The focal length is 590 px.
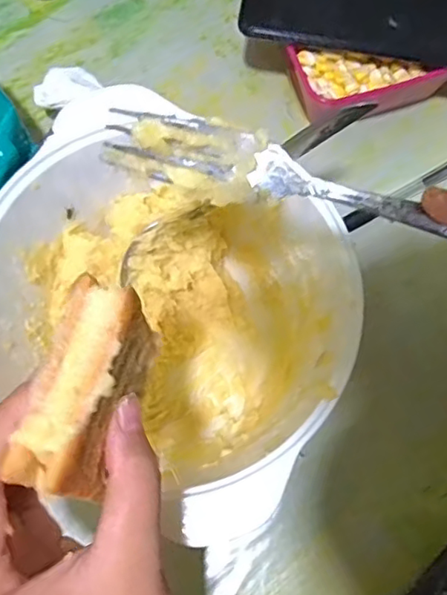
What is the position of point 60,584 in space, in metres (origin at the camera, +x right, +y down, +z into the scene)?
(-0.050, 0.088, 0.173)

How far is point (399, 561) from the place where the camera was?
0.335 m

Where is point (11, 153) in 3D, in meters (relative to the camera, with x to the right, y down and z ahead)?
(-0.123, -0.082, 0.347)

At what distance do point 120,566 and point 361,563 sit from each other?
0.212 m

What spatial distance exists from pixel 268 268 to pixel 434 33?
171 millimetres

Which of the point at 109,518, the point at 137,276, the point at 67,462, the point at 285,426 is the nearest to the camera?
the point at 67,462

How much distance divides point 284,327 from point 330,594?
15.9 centimetres

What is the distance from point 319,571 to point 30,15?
1.395 feet

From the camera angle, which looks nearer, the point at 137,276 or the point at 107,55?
the point at 137,276

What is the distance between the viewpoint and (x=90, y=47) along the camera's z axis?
429 millimetres

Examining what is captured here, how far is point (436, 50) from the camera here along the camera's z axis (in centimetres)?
36.2

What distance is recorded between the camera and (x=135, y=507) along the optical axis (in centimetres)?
18.1

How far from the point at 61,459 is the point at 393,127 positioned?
0.337 meters

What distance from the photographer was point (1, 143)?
1.132 ft

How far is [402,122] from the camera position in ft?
1.343

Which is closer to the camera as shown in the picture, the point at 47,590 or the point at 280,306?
the point at 47,590

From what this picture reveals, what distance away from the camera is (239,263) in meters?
0.378

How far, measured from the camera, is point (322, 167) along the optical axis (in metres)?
0.399

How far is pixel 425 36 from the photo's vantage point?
360mm

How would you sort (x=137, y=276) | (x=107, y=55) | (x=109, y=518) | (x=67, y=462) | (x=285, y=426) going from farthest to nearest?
(x=107, y=55)
(x=137, y=276)
(x=285, y=426)
(x=109, y=518)
(x=67, y=462)

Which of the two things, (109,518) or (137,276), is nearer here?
(109,518)

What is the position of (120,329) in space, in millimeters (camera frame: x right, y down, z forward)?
(-30, 10, 171)

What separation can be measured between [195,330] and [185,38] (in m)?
0.215
